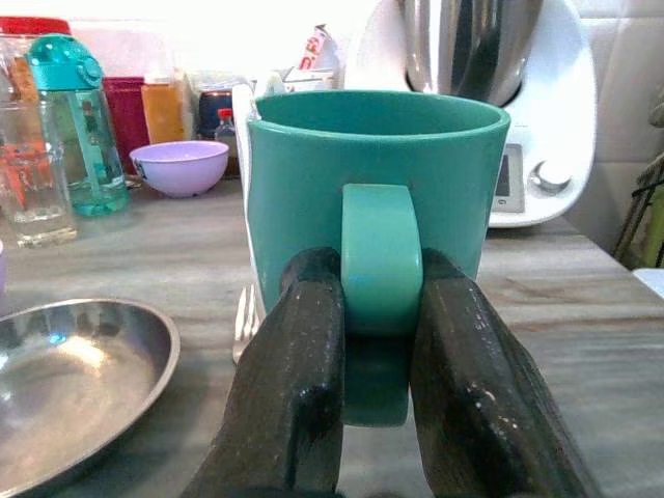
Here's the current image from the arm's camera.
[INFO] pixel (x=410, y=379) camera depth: 7.8 cm.
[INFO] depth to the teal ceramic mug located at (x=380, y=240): 7.9 cm.
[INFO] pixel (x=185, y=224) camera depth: 51.7 cm.
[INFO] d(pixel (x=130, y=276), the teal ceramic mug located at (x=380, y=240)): 37.7 cm.
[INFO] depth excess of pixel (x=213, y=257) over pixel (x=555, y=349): 13.6 cm.
